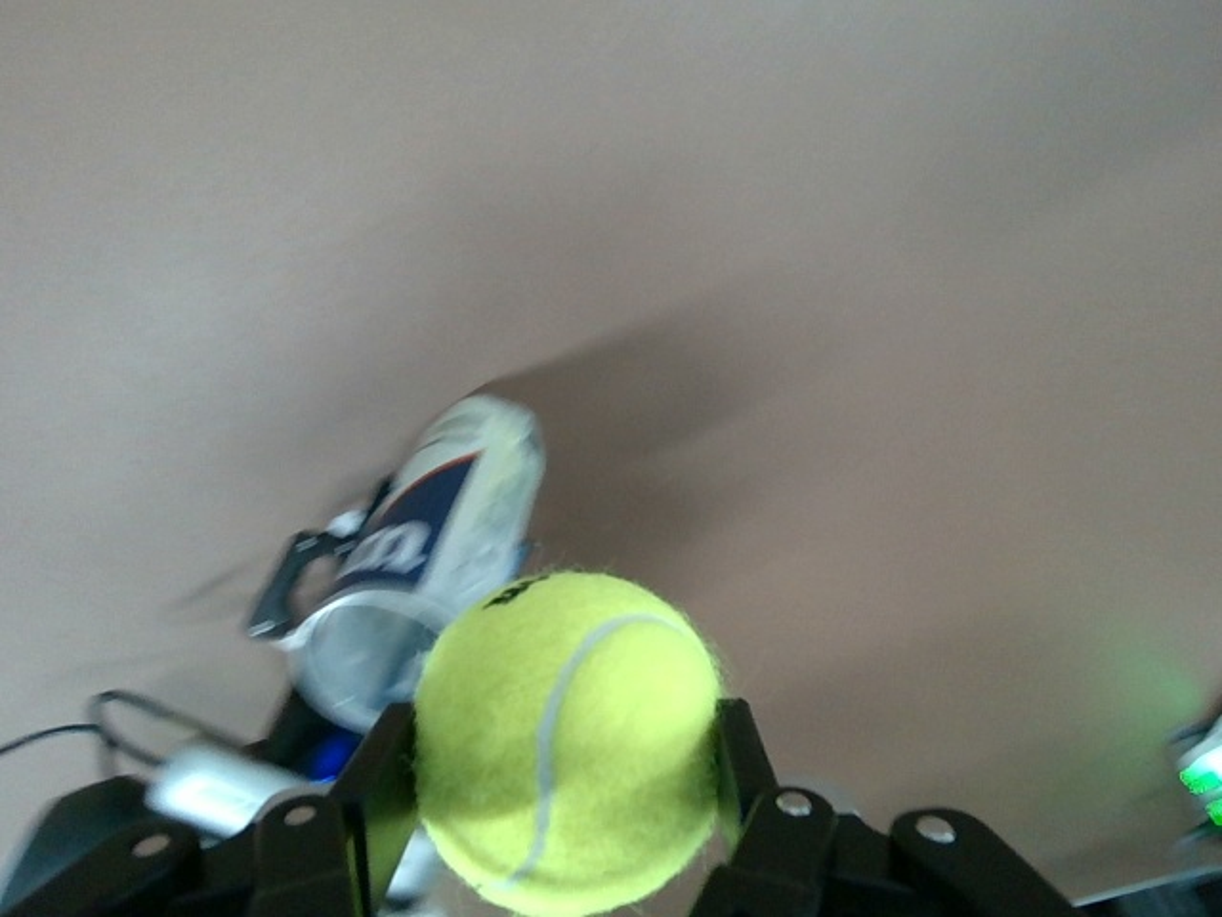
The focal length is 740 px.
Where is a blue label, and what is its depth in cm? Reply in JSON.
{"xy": [392, 554], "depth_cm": 30.9}
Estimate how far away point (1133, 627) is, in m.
0.540
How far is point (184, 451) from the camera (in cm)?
48.6
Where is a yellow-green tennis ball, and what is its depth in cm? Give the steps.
Location: (566, 698)
Edges: (417, 744), (711, 744)
Size in pixels = 711 − 417 = 294 px
Physical size ≈ 5.5 cm
Depth = focal length × physical size / size in pixels = 740 × 5.5 / 294 = 13.8 cm
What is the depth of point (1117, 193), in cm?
39.7
